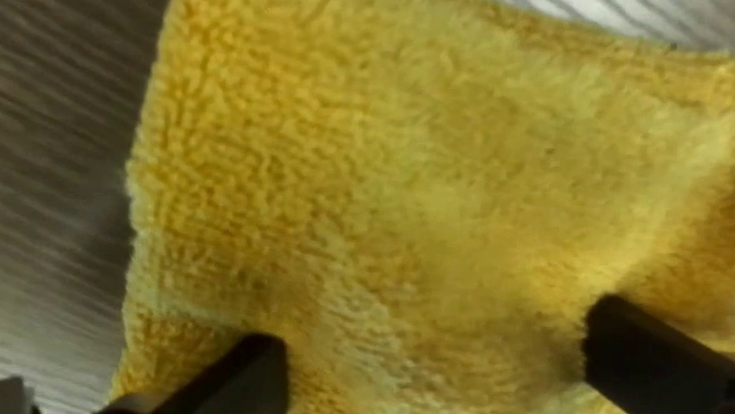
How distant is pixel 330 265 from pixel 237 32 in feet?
0.166

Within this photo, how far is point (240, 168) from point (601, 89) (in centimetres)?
7.4

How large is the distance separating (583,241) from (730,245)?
32mm

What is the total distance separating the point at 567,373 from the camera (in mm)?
149

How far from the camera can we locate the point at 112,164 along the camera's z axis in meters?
0.123

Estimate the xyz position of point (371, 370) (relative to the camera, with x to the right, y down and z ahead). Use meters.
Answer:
(0.001, 0.038, 0.140)

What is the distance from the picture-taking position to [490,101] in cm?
12.6

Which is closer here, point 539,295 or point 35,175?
point 35,175

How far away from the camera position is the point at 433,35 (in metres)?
0.120

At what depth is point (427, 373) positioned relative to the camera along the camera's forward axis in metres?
0.139

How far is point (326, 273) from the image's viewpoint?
13.1 centimetres

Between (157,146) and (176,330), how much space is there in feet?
0.138

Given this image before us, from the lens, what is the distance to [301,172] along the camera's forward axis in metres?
0.122

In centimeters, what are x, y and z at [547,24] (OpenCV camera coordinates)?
(3.5, -3.6, 12.5)

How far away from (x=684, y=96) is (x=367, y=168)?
0.219ft

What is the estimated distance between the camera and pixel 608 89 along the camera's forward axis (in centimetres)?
12.8

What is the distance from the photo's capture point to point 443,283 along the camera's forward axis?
0.135m

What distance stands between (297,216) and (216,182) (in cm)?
1.8

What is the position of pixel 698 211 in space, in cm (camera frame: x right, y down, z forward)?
(7.3, 0.1, 14.2)

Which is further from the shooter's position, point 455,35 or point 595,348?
point 595,348
